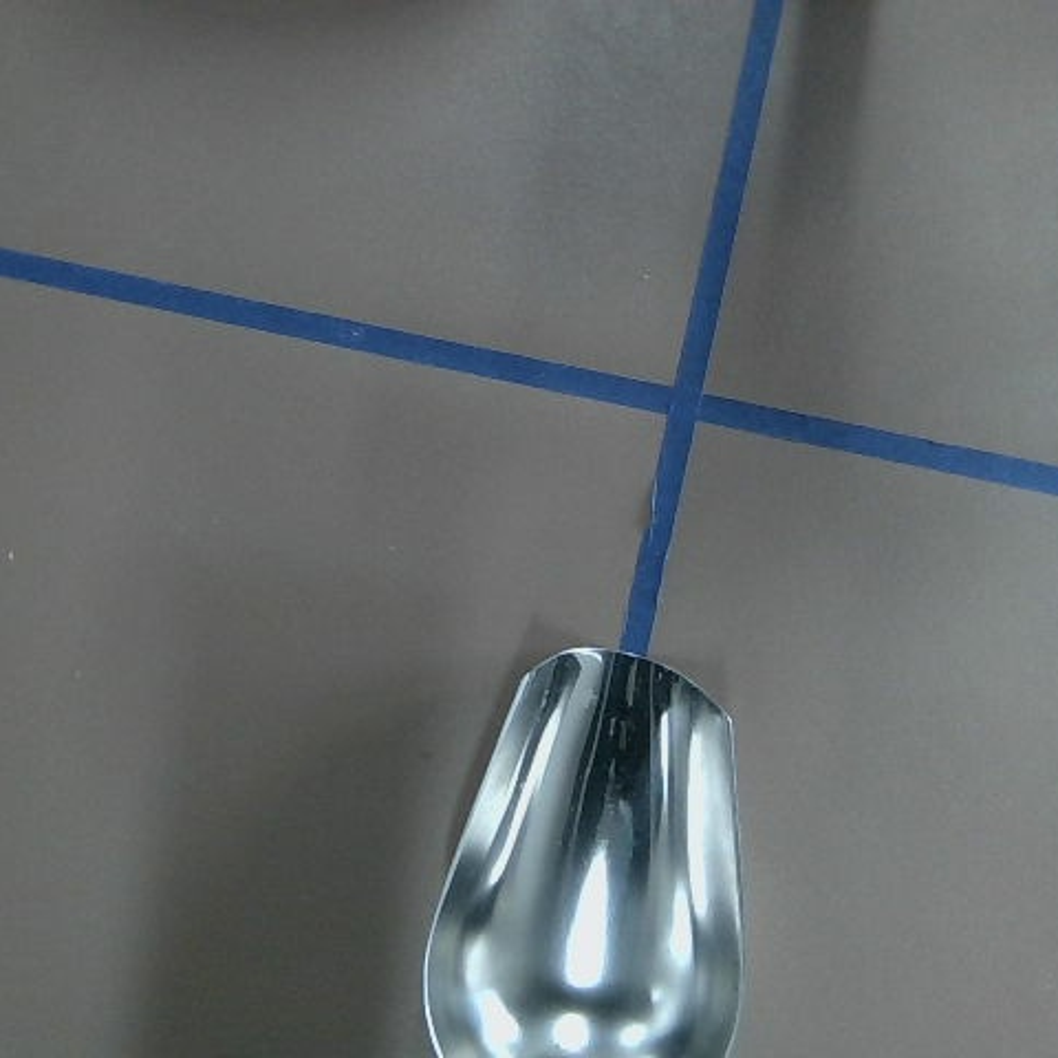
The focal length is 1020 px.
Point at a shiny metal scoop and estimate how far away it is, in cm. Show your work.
Position in the image: (587, 926)
Endpoints: (457, 853), (737, 853)
Span in pixels = 737 - 457 = 280 px
Actual span ≈ 9.0 cm
Depth = focal length · actual span / span in pixels = 1020 · 9.0 / 280 = 32.8 cm
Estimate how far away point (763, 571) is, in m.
0.352
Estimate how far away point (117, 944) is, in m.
0.347
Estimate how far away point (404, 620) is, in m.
0.352
